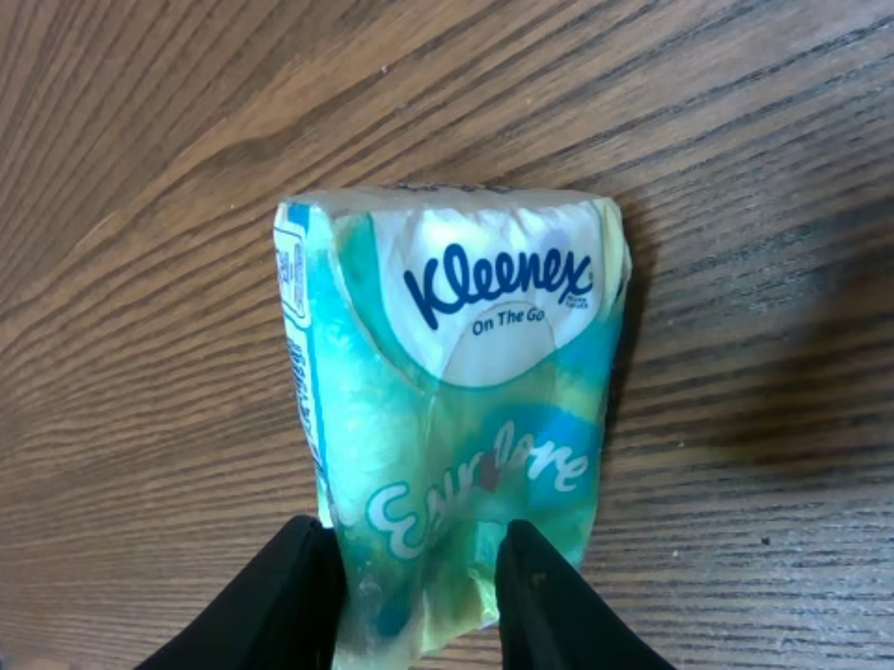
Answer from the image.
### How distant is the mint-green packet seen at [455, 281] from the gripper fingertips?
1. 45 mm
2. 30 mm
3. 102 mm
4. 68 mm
1. 45 mm

